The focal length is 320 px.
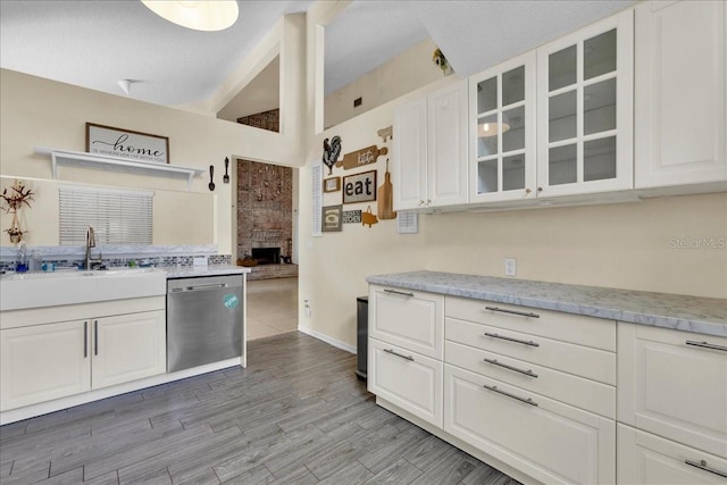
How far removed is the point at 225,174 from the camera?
3590mm

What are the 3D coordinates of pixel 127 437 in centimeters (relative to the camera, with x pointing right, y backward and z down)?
(-144, -199, 120)

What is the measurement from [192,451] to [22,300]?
149 cm

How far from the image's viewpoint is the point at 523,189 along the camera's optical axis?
1838mm

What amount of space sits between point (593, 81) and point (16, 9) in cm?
473

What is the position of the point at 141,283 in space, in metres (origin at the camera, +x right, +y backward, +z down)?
(-1.72, -2.52, 0.32)

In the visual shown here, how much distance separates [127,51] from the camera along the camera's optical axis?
4.07 metres

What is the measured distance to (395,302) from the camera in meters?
2.20

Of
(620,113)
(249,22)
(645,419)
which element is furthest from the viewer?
(249,22)

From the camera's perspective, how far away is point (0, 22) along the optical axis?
3098mm

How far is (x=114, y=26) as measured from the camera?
3525 millimetres

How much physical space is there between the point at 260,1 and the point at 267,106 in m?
4.37

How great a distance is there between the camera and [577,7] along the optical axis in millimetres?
1706

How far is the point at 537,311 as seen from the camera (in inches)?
60.0

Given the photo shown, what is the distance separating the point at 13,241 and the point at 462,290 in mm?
3385

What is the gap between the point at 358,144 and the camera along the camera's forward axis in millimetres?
3428

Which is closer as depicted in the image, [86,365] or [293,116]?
[86,365]

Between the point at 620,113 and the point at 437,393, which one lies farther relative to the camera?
the point at 437,393

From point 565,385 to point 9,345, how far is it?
3221mm

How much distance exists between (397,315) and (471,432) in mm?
779

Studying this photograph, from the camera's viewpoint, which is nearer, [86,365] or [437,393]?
[437,393]

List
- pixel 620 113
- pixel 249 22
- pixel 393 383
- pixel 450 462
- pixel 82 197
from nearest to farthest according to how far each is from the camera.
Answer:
pixel 620 113 < pixel 450 462 < pixel 393 383 < pixel 82 197 < pixel 249 22

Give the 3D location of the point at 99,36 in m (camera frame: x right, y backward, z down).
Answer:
(-2.97, -3.65, -2.31)
